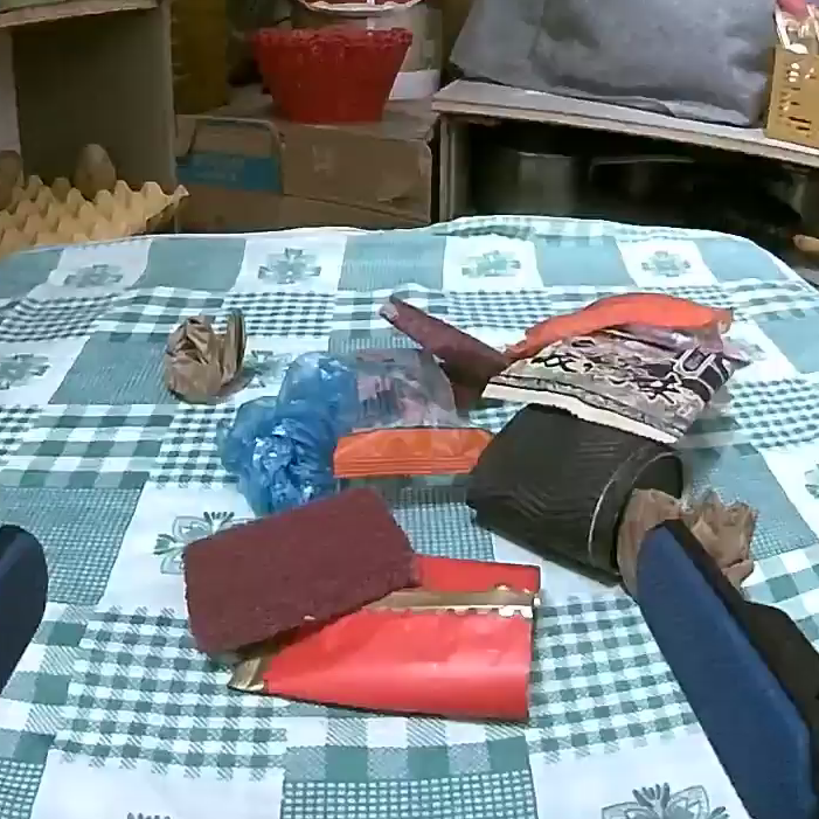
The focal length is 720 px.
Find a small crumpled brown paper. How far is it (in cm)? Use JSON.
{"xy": [203, 353], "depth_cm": 38.9}
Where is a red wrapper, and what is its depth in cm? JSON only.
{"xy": [418, 645], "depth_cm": 22.2}
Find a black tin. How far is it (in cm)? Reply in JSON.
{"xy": [570, 493], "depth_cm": 26.6}
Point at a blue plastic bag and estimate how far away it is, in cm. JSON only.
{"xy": [285, 435], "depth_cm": 30.7}
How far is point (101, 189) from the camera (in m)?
0.91
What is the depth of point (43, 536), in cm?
29.6
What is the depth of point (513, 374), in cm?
32.9
